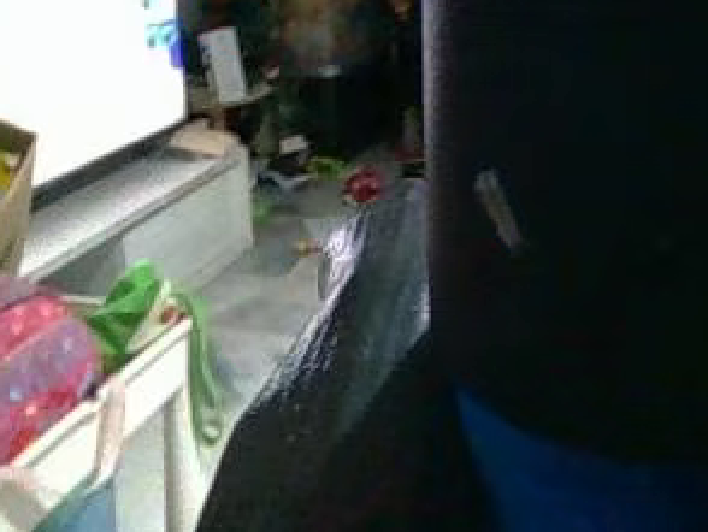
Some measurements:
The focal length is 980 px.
Estimate how far from the lens pixel (468, 410) is. A rough figure will do.
=> Roughly 6 centimeters
Estimate how far from the lens pixel (270, 388) is. A rough figure will do.
=> Roughly 7 centimeters
Estimate how far from the lens pixel (104, 400) is. A rough figure will do.
=> Roughly 119 centimeters
Estimate how far from the lens pixel (680, 511) is. A rough figure will do.
=> Roughly 6 centimeters
Estimate how far from the lens pixel (487, 453) is. A rough figure will do.
=> Roughly 6 centimeters
Estimate how far from the lens pixel (87, 343) is. A rough figure will do.
=> Roughly 119 centimeters
Depth of pixel (104, 306) from the viewer? A rough figure will do.
=> Roughly 131 centimeters
